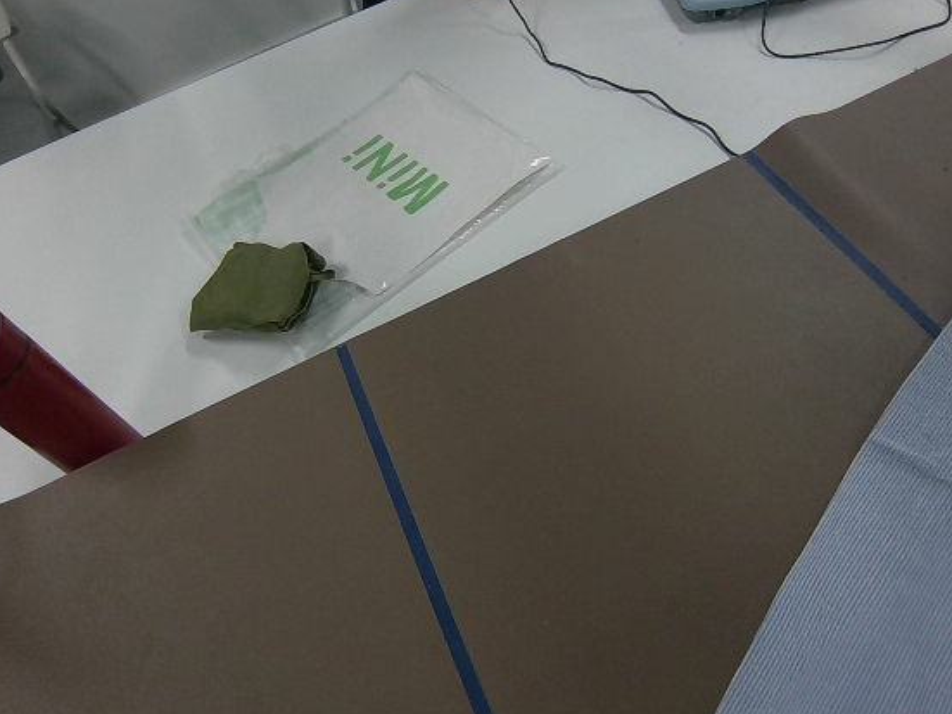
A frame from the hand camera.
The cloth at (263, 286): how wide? 12.2 cm
